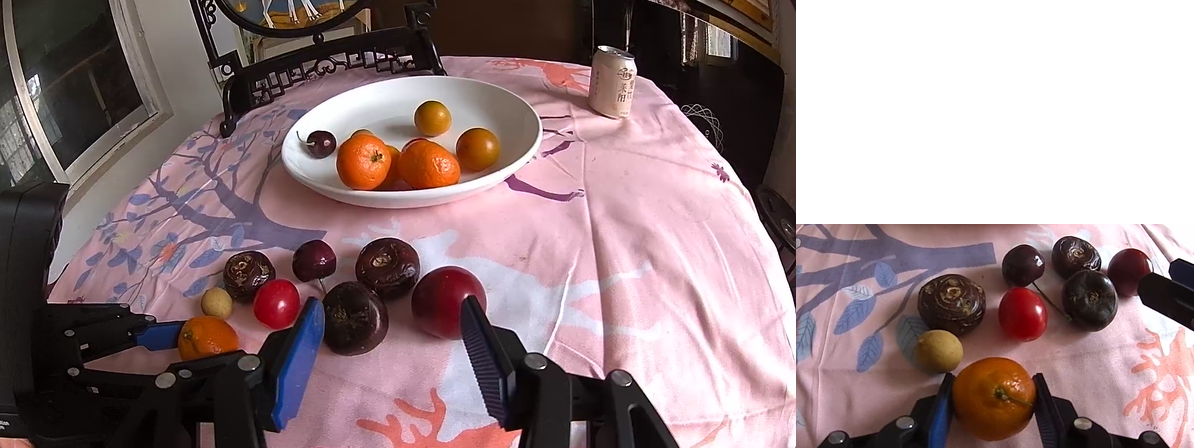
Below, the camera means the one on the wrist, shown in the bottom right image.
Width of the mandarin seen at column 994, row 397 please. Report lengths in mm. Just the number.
36
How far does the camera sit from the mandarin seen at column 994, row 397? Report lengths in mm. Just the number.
92
